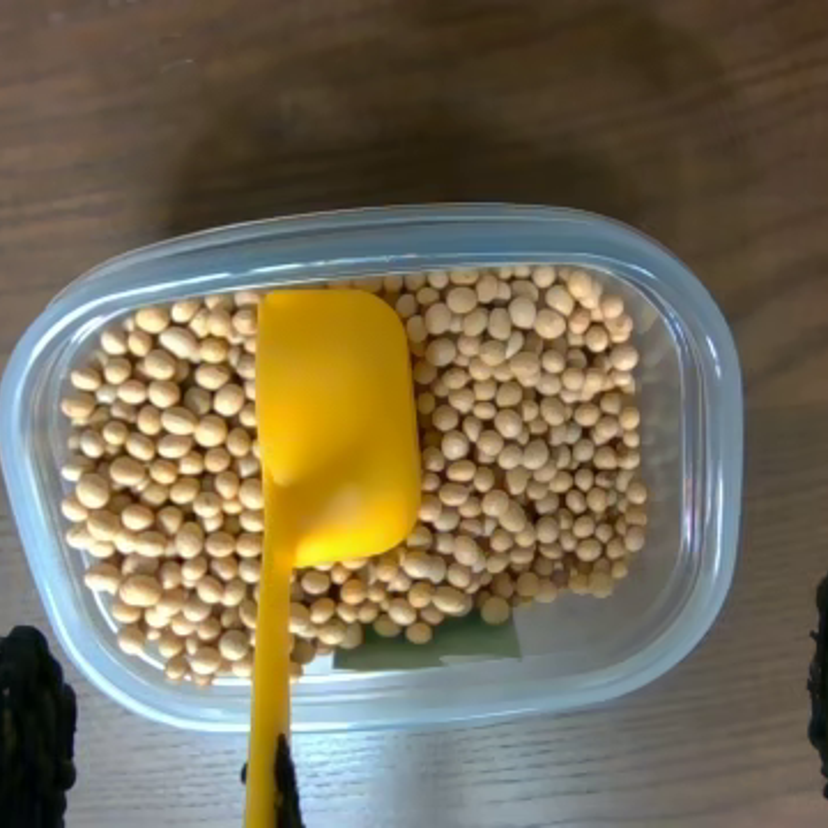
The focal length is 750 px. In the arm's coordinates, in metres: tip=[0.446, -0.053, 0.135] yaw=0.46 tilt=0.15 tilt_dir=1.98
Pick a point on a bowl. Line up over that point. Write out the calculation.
Bowl: at (596, 645)
Where the gripper would land: (413, 486)
Error right in the image ≈ 0.046 m
Error up in the image ≈ -0.047 m
Image right, in the arm's axes = (cos(yaw), sin(yaw)) = (cos(0.46), sin(0.46)) = (0.896, 0.444)
Image up, in the arm's axes = (-sin(yaw), cos(yaw)) = (-0.444, 0.896)
Move = error right × image right + error up × image up = 0.046 × (0.896, 0.444) + (-0.047) × (-0.444, 0.896) = (0.062, -0.022) m
Target = tip + move = (0.446, -0.053) + (0.062, -0.022) = (0.508, -0.075) m
Length of the move = √(0.062² + (-0.022)²) = 0.066 m
Lined up before the move (within 0.02 m)? 0.066 ≥ 0.02, so no
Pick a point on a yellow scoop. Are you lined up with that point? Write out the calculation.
Yellow scoop: at (336, 410)
Where the gripper would land: (413, 486)
Error right in the image ≈ -0.016 m
Error up in the image ≈ 0.017 m
Image right, in the arm's axes = (cos(yaw), sin(yaw)) = (cos(0.46), sin(0.46)) = (0.896, 0.444)
Image up, in the arm's axes = (-sin(yaw), cos(yaw)) = (-0.444, 0.896)
Move = error right × image right + error up × image up = -0.016 × (0.896, 0.444) + 0.017 × (-0.444, 0.896) = (-0.022, 0.008) m
Target = tip + move = (0.446, -0.053) + (-0.022, 0.008) = (0.424, -0.045) m
Length of the move = √((-0.022)² + 0.008²) = 0.023 m
Lined up (within 0.02 m)? 0.023 ≥ 0.02, so no
